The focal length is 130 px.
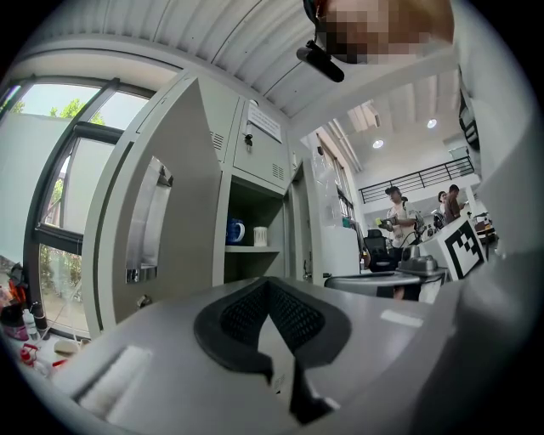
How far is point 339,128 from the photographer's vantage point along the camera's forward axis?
3717 mm

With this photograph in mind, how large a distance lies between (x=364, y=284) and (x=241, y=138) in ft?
1.729

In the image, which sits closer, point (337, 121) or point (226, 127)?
point (226, 127)

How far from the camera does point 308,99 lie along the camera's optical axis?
4.384 feet

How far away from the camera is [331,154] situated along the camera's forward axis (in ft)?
15.544

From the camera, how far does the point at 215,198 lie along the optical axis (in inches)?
12.01

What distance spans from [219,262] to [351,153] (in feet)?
21.313

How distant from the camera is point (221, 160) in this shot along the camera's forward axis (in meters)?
0.354

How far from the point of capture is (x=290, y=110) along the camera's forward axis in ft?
4.922

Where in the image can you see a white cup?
[260,236]

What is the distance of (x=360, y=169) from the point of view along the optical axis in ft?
18.045

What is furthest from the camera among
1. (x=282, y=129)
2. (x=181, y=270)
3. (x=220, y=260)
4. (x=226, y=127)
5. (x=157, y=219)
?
(x=282, y=129)

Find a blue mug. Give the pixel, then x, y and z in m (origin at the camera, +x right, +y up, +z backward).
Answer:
(236, 231), at (-0.113, -0.049, -0.408)

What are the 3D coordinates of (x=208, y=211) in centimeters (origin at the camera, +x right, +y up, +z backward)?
(-13.5, 1.0, -25.9)

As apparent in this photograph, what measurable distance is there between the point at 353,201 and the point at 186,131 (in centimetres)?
615.4

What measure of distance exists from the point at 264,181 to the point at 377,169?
7.043 m

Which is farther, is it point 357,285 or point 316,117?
point 316,117

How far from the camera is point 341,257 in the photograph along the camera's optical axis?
2.379 feet

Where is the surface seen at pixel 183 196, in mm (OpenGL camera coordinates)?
(-118, 27, -150)
